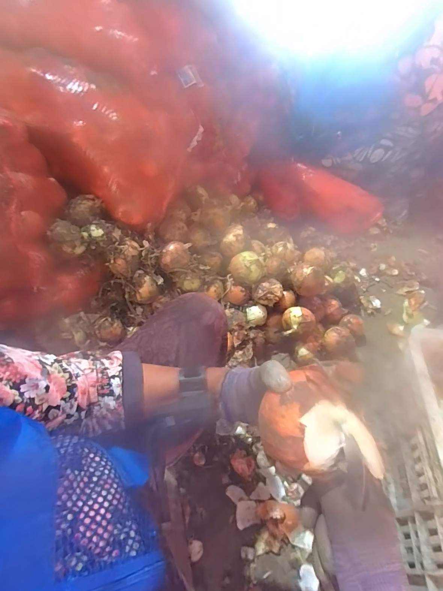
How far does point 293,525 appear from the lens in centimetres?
61.4

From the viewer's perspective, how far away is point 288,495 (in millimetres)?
664

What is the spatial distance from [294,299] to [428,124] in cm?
96.9

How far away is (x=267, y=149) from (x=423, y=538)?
1311 mm

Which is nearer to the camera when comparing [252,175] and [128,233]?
[128,233]

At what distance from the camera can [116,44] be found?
667mm

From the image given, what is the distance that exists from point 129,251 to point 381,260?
3.180ft

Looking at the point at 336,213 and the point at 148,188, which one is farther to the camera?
the point at 336,213

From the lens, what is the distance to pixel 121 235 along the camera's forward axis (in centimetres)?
73.3

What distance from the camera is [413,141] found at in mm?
1200

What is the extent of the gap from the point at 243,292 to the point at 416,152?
3.375 feet

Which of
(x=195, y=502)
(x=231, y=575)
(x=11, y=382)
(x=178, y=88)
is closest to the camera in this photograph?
(x=11, y=382)

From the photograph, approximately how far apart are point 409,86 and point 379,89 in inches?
3.84

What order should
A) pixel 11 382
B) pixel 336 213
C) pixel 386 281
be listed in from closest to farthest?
pixel 11 382, pixel 386 281, pixel 336 213

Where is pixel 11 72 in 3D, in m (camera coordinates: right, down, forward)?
(-0.493, -0.522, 0.689)

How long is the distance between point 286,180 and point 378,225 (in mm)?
463

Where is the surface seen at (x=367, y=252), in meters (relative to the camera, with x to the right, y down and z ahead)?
(0.596, -0.177, 1.203)

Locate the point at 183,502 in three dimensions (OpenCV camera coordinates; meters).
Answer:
(-0.083, 0.454, 0.645)

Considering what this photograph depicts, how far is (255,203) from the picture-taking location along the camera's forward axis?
138.8 cm

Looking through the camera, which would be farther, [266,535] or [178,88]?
[178,88]

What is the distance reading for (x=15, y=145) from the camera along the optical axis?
2.108 ft

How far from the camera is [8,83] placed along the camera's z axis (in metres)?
0.683

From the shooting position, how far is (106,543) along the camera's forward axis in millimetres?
241
